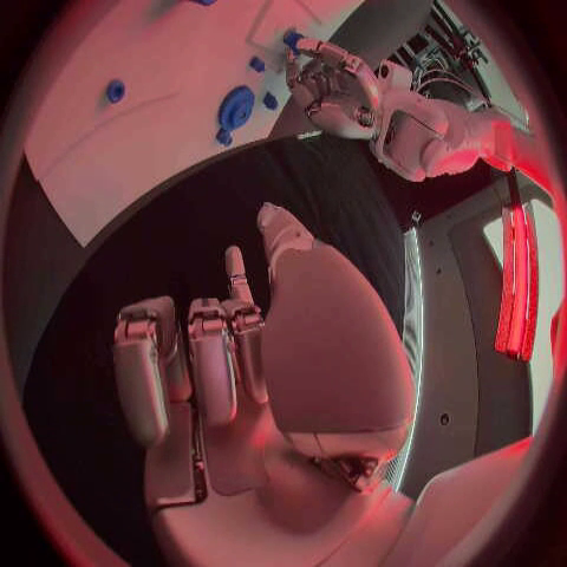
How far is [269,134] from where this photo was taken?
0.32 metres

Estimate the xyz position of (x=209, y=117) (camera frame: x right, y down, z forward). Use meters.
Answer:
(-0.095, -0.181, 0.158)

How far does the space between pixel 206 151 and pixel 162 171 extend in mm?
80

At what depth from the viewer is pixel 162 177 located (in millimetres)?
171

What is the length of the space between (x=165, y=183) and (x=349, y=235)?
46.83 inches

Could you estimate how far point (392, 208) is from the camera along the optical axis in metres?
2.19

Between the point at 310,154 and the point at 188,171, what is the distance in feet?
3.74

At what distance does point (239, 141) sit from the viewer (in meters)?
0.26

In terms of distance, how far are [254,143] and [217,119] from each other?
6.13 inches

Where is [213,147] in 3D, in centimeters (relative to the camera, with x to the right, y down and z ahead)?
(-11.1, -18.3, 21.4)

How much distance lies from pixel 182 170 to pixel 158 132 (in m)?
0.09

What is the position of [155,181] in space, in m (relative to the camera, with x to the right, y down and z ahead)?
(-0.174, -0.115, 0.163)

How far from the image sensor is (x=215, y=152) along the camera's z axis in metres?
0.23

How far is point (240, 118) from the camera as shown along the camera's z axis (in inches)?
7.13

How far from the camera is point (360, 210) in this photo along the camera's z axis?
4.463 ft

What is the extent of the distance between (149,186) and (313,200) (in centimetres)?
93.7

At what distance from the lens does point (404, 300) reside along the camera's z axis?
1602mm

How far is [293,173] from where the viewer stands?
887mm
